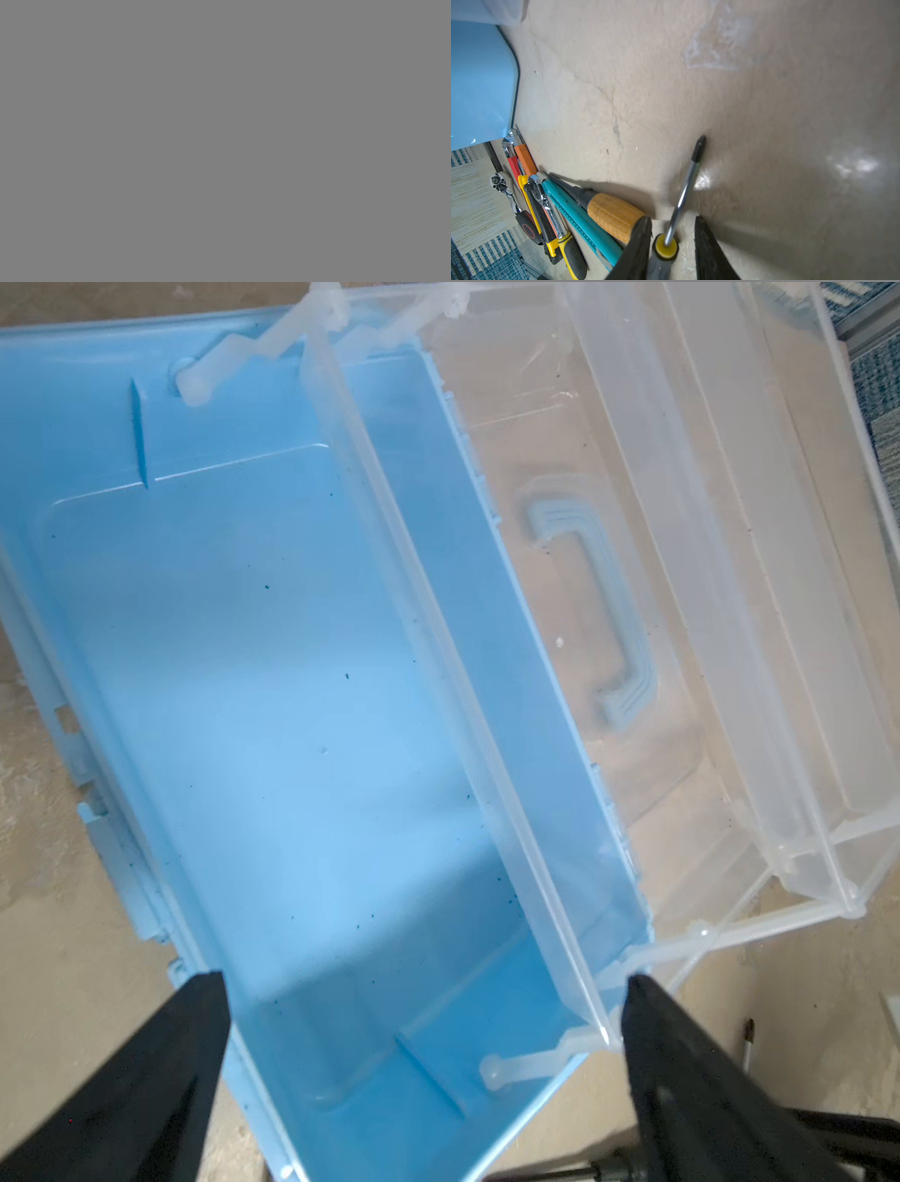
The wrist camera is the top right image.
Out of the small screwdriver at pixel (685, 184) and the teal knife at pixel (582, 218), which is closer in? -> The small screwdriver.
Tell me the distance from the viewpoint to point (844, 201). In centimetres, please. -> Approximately 5.8 centimetres.
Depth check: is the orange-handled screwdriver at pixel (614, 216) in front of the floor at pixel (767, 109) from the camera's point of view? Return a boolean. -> False
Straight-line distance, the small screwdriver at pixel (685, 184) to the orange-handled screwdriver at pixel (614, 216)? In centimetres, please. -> Approximately 5.8 centimetres.
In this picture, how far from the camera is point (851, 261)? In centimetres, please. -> Approximately 6.2 centimetres.
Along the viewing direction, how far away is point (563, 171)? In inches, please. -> Approximately 6.9 inches.
